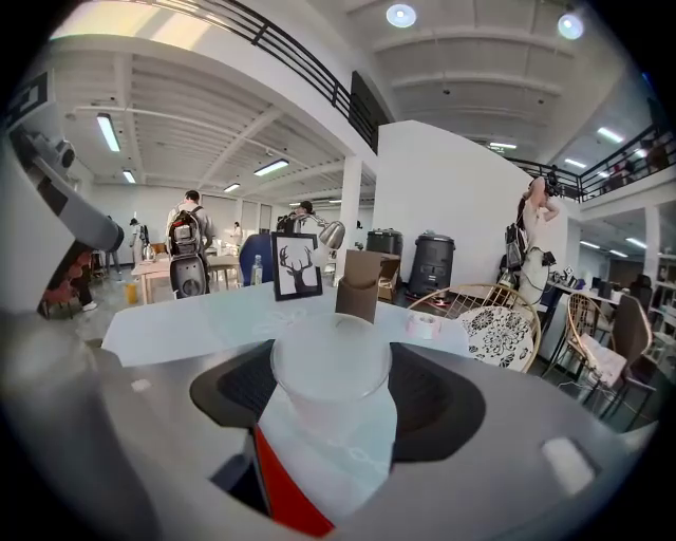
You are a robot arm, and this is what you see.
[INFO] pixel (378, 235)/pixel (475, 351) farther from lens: pixel (378, 235)
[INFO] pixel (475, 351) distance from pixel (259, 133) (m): 3.53
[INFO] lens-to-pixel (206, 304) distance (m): 0.34
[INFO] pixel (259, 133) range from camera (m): 2.10
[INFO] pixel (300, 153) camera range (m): 2.90
